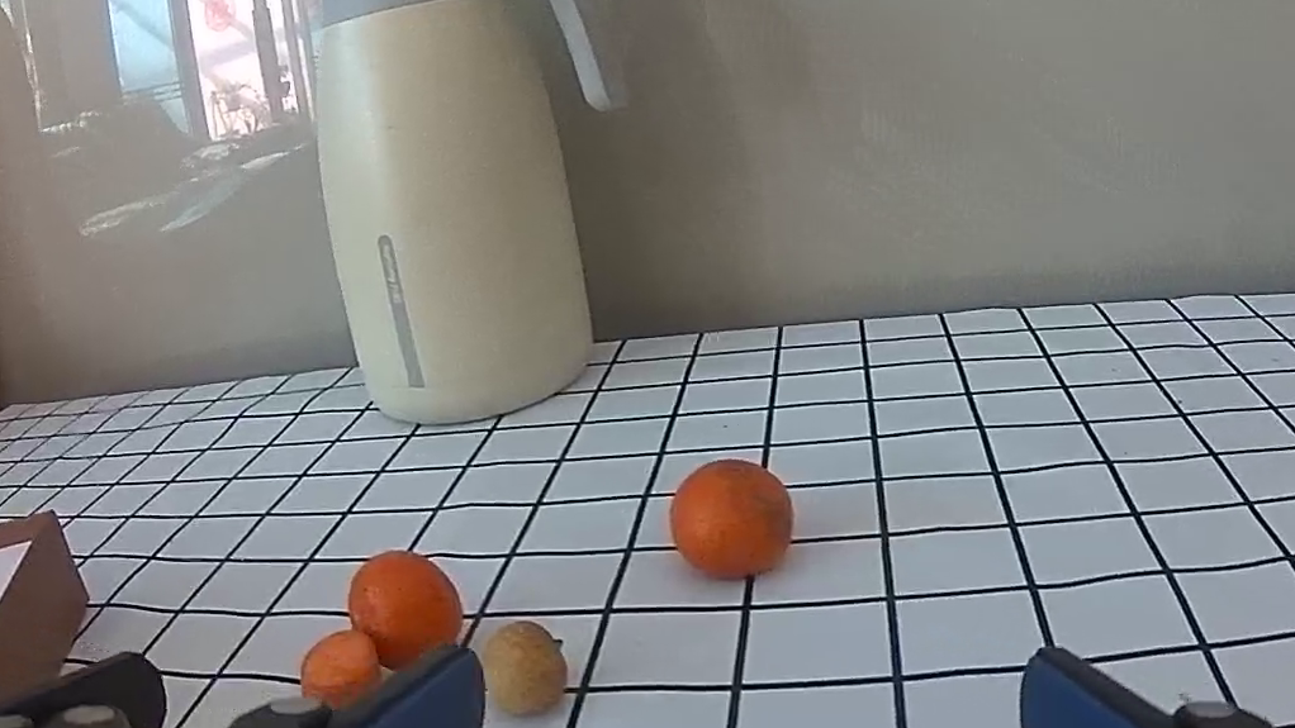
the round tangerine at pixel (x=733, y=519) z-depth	307mm.
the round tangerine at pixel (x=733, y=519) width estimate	42mm.
